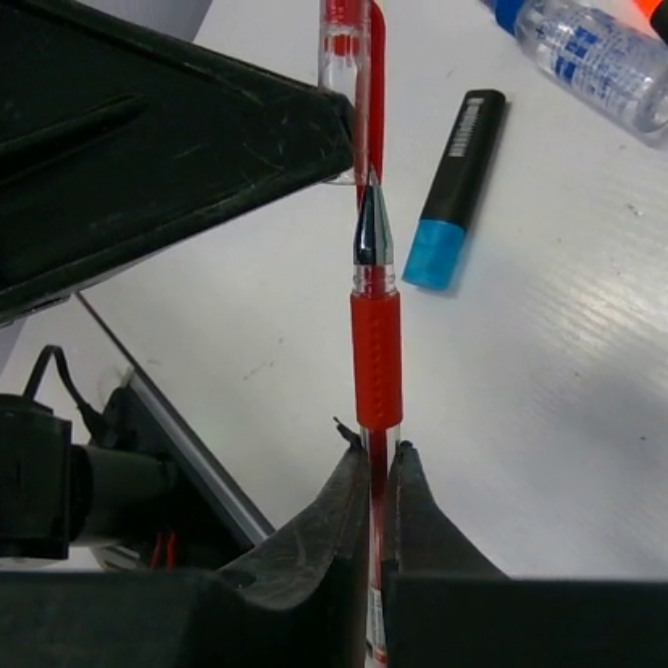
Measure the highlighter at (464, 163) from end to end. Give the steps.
True size ≈ 10.5 cm
Endpoints: (423, 287), (489, 90)
Size in the image = √((489 − 423)² + (287 − 90)²) = 208 px
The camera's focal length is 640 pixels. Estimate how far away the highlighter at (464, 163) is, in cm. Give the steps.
Depth = focal length × true size ÷ size in the image = 640 × 10.5 ÷ 208 = 32.3 cm
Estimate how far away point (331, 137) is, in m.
0.114
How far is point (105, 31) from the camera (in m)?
0.105
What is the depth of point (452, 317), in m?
0.318
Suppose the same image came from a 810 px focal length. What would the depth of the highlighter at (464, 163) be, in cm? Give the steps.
Depth = focal length × true size ÷ size in the image = 810 × 10.5 ÷ 208 = 40.9 cm
